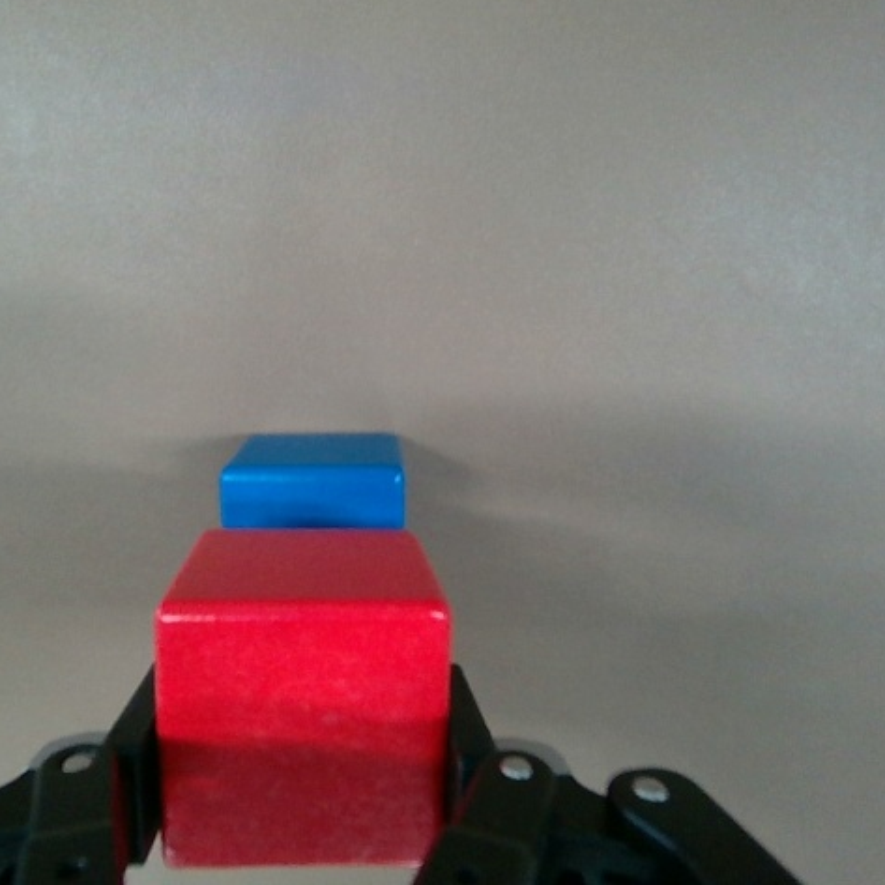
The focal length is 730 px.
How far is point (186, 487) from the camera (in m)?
0.240
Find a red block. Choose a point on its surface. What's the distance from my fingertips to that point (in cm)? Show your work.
Where the fingertips would meet: pixel (314, 702), depth ≈ 16.4 cm
Red block: pixel (302, 637), depth ≈ 12.4 cm
Ahead = object depth − fingertip depth = 12.4 − 16.4 = -4.0 cm
Right of the fingertips ≈ 0.1 cm
Down from the fingertips ≈ -2.6 cm
Distance = √(ahead² + right² + down²) = √((-4.0)² + 0.1² + (-2.6)²) = 4.8 cm
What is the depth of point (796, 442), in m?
0.236
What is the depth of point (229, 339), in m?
0.230
